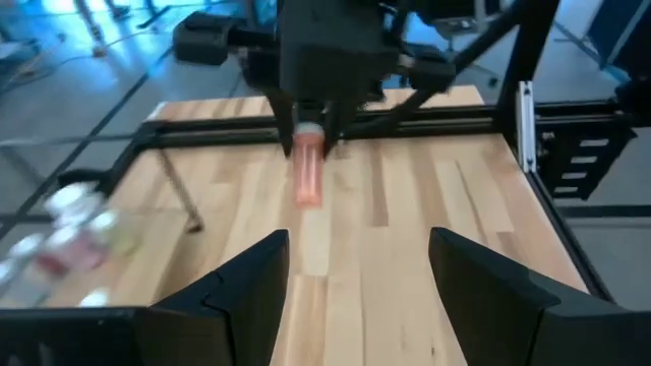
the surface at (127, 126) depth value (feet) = 7.4
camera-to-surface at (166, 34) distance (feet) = 11.3
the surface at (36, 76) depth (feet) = 9.8
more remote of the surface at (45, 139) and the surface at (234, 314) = surface at (45, 139)
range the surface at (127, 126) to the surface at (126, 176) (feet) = 6.4
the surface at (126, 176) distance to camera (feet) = 2.0
